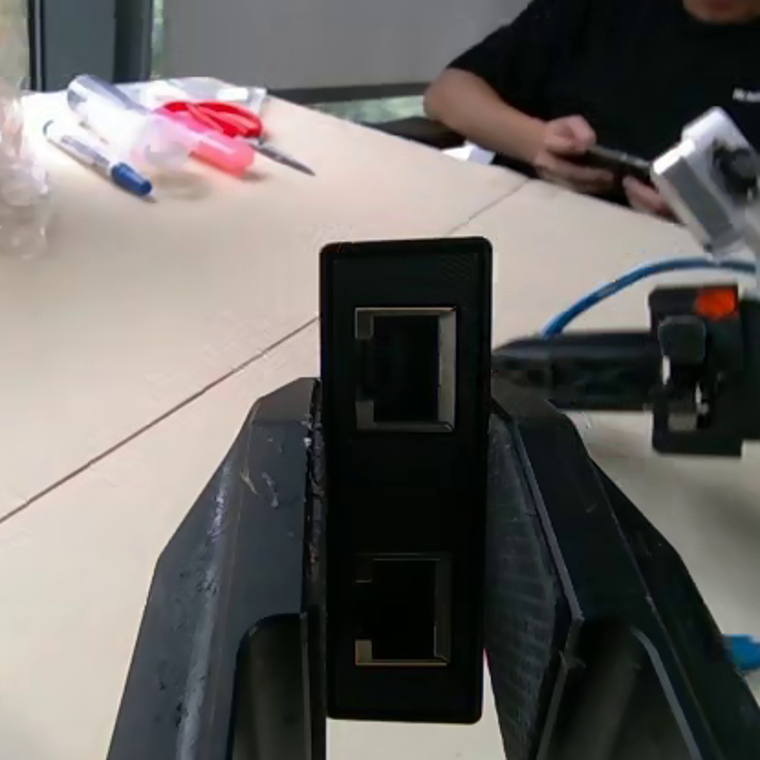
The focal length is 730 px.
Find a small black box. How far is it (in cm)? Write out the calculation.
Location: (405, 453)
Edges: (406, 240), (406, 720)
Size in pixels = 720 − 240 = 480 px
True size ≈ 5.5 cm
Distance from the camera = focal length × true size / size in pixels = 730 × 5.5 / 480 = 8.4 cm
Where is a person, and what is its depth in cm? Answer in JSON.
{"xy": [707, 50], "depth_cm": 87.7}
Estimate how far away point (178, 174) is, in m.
0.558
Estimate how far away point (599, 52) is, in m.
0.930
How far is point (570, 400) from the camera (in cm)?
29.1
